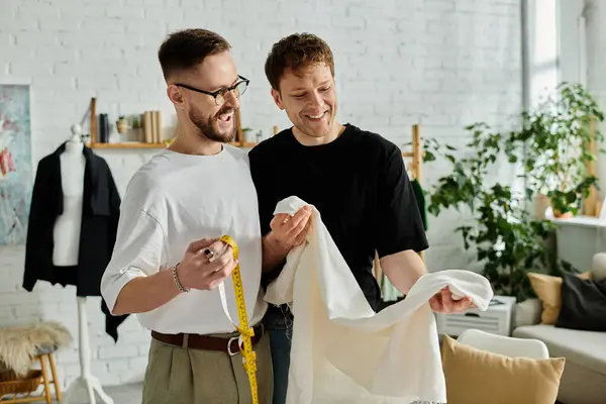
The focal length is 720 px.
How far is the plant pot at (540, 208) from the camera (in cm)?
591.4
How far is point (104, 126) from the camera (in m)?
4.91
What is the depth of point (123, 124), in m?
4.95
